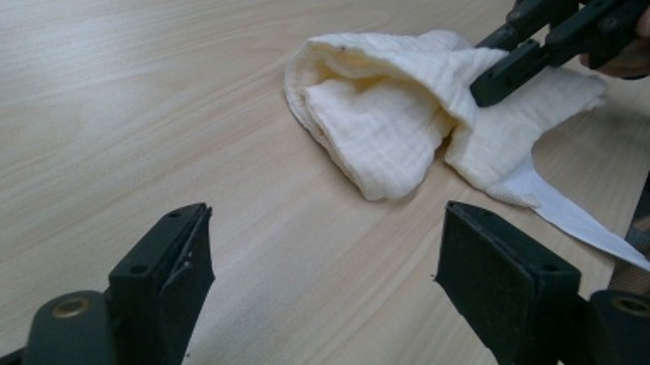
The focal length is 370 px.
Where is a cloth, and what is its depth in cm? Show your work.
Pixel: (381, 99)
Endpoints: (289, 104), (550, 127)
Span in pixels = √((550 - 289)² + (127 - 104)²) = 262 px
Real span ≈ 16.2 cm
Depth = focal length · real span / span in pixels = 370 · 16.2 / 262 = 22.9 cm
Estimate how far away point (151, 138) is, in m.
0.19
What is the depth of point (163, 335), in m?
0.07
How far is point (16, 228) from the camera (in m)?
0.15
